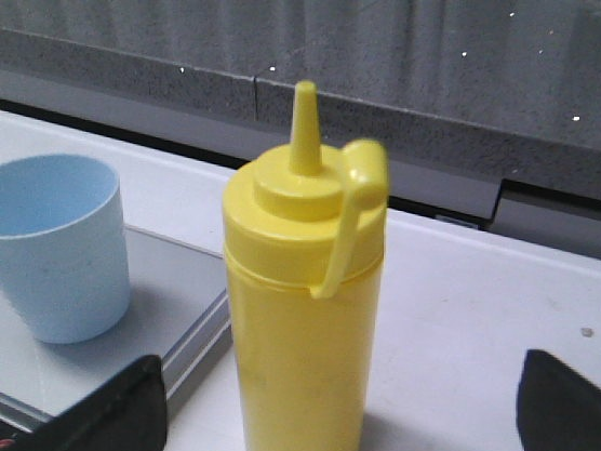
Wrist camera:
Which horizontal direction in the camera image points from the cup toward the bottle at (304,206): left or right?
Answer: Right.
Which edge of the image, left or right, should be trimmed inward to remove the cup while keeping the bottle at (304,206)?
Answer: Left.
